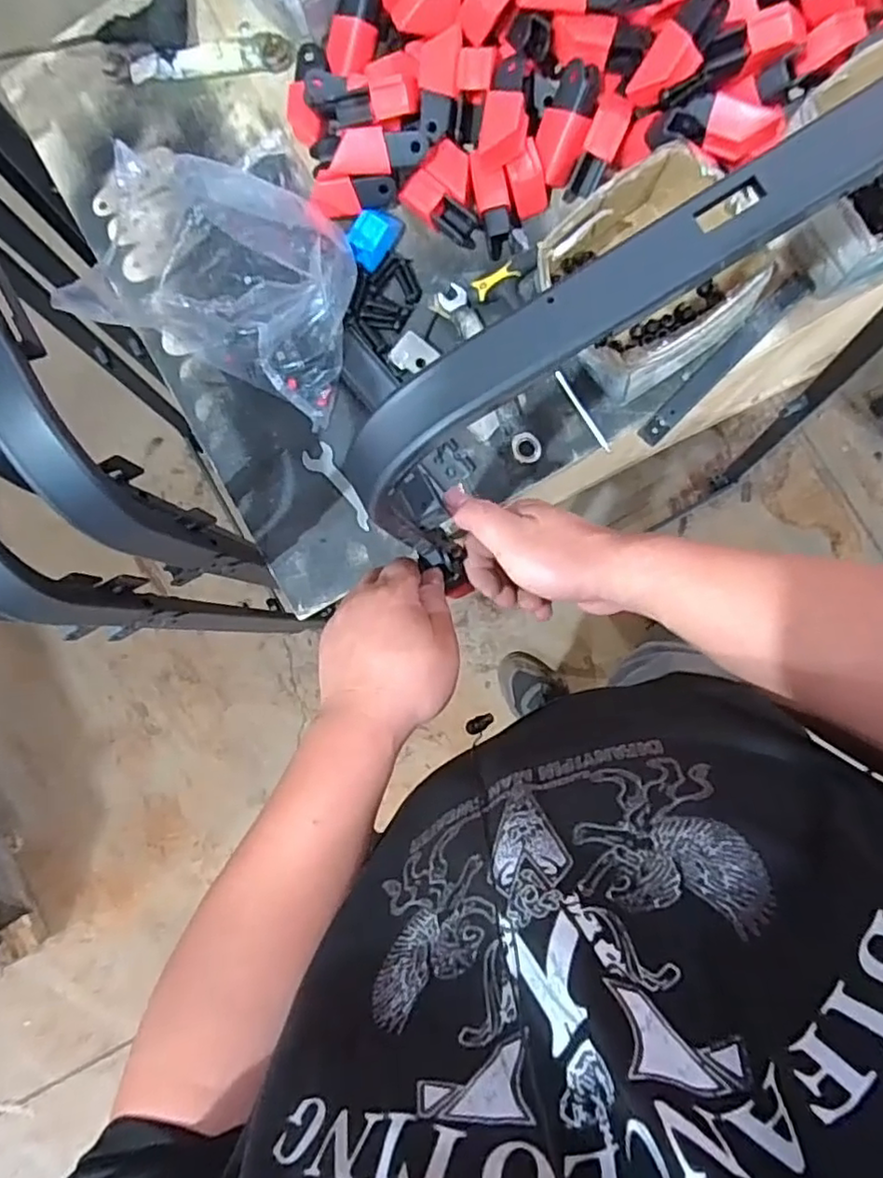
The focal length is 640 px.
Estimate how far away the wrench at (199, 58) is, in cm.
61.4
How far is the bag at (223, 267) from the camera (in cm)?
58.1
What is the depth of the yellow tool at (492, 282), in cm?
57.2
